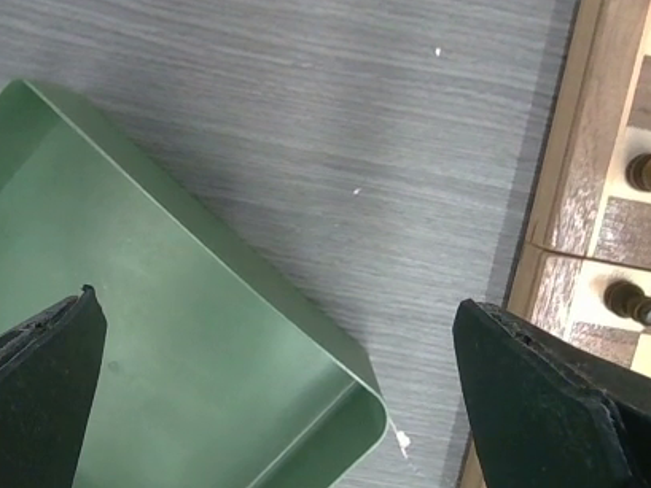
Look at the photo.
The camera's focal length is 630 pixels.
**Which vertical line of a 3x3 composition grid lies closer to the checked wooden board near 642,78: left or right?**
Right

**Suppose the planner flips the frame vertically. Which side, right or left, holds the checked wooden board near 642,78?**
Right

